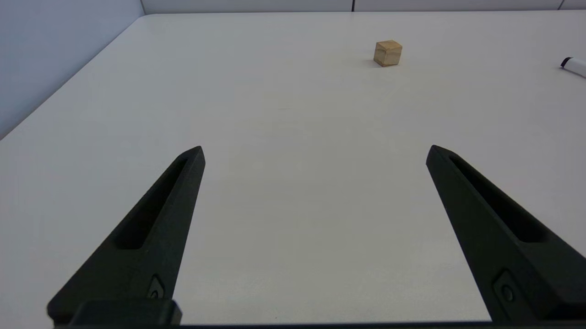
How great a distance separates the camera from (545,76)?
373 mm

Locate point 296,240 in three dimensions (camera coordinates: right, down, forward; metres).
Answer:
(-0.001, 0.049, 0.201)

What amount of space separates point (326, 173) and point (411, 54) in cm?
28.3

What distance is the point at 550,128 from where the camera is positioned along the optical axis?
0.957 feet

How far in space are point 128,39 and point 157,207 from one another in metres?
0.505

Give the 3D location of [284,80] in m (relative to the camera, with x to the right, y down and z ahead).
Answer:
(-0.016, -0.110, 0.369)

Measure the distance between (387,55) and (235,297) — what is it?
1.131 feet

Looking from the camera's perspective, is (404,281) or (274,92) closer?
(404,281)

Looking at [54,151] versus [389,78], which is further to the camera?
[389,78]

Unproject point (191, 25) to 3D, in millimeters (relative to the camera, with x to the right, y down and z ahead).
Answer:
(-189, -253, 520)

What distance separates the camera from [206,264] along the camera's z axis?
18.9cm

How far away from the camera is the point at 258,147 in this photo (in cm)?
27.4

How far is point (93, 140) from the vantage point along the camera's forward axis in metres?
0.285

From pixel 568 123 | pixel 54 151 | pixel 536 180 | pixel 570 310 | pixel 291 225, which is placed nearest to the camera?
pixel 570 310

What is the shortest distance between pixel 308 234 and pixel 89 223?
6.34 inches

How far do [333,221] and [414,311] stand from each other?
2.95 inches

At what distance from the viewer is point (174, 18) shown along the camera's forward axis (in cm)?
55.0

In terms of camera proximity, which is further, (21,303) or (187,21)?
(187,21)

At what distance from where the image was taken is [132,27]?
20.41 inches

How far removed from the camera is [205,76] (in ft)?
1.242

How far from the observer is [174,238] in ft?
0.289

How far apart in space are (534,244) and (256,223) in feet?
0.547

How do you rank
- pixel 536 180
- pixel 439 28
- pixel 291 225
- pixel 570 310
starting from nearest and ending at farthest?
pixel 570 310 < pixel 291 225 < pixel 536 180 < pixel 439 28
